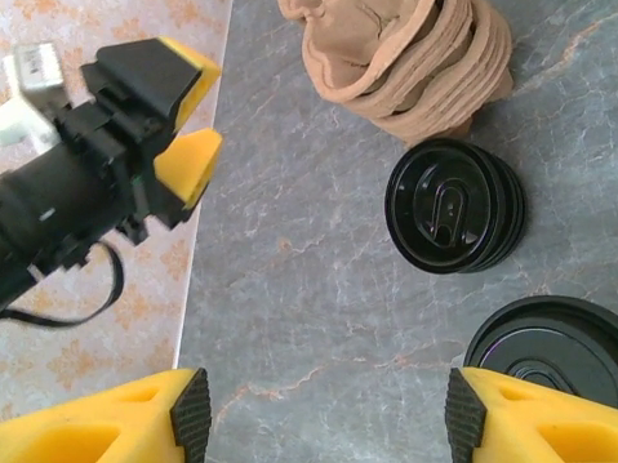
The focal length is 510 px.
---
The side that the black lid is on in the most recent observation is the right.
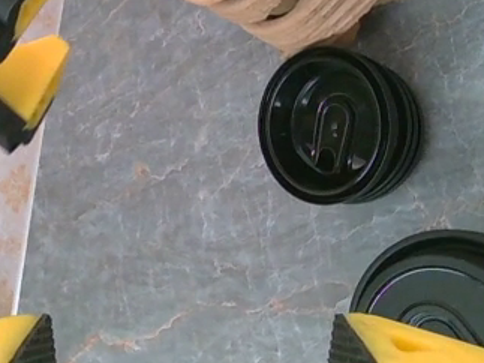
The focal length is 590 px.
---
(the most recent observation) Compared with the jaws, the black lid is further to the right in the image.
